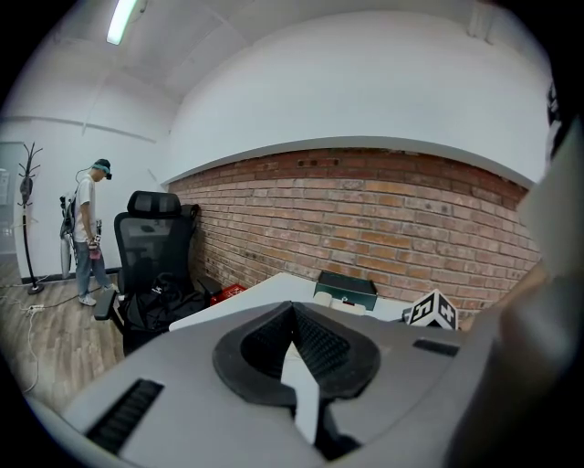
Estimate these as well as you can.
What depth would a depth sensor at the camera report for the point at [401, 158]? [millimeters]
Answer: 494
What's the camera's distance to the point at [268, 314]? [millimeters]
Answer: 86
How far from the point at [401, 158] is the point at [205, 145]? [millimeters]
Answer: 1370
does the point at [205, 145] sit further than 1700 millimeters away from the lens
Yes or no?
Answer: no
